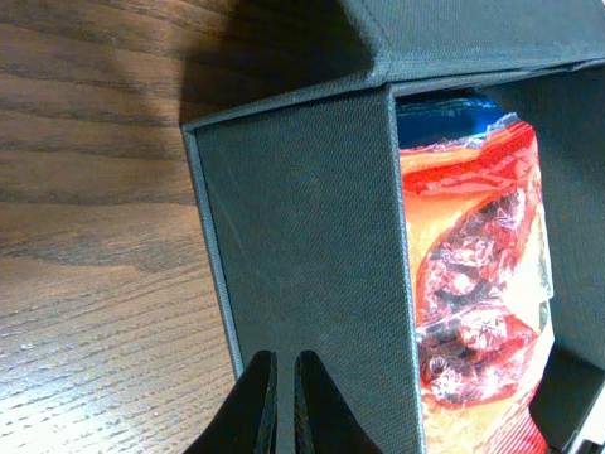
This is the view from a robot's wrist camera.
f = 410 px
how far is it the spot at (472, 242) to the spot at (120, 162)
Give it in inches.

Approx. 4.4 in

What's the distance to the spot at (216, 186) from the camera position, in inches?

Approx. 5.4 in

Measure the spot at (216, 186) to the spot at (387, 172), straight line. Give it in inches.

Approx. 2.7 in

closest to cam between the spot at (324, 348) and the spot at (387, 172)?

The spot at (387, 172)

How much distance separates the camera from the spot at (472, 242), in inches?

Approx. 5.1 in

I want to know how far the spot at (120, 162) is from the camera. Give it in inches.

Approx. 4.9 in

